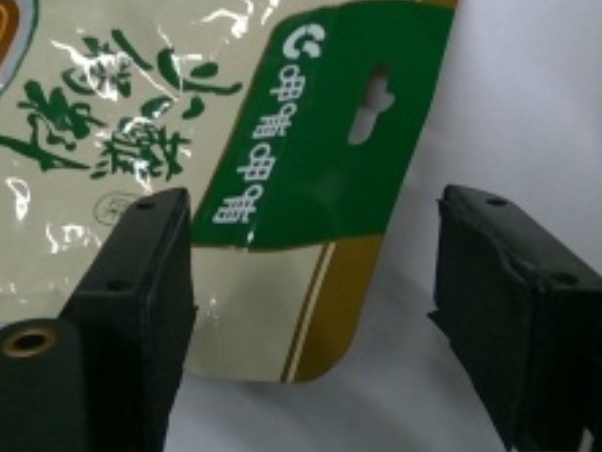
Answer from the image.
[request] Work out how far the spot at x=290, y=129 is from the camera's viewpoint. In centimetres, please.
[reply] 13cm
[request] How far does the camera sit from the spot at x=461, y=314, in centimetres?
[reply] 9cm
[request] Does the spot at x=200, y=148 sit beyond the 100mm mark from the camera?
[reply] yes
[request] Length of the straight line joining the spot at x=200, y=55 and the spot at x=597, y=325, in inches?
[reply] 5in
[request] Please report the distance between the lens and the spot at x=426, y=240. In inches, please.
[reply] 5in
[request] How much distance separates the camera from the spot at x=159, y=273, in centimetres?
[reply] 8cm
